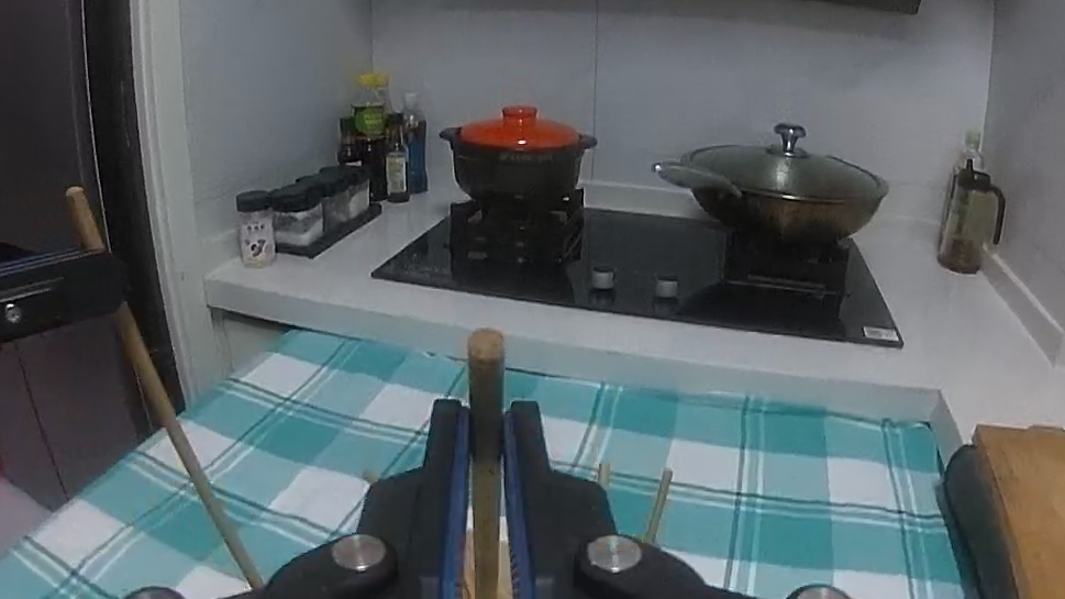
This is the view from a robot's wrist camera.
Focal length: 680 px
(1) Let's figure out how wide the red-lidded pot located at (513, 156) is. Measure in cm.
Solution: 20.1 centimetres
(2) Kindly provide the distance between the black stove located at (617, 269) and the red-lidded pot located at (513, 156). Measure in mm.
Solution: 229 millimetres
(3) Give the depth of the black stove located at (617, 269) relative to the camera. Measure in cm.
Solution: 99.9 centimetres
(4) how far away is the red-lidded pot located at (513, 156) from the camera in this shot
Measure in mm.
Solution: 998 millimetres
